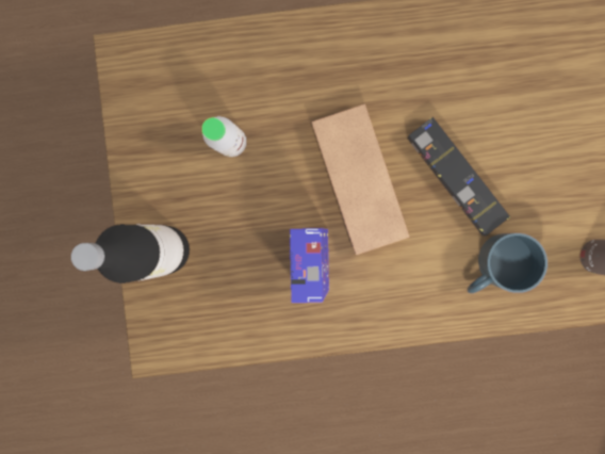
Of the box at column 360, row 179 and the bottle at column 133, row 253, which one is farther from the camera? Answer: The box
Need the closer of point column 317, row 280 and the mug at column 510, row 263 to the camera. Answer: Point column 317, row 280
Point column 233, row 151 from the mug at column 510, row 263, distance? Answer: 45.4 cm
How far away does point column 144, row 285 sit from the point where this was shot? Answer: 105.0 cm
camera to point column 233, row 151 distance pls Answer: 100.1 cm
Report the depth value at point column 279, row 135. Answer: 103.3 cm
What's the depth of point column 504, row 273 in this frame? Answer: 99.6 cm
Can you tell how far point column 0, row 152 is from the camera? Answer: 193.9 cm
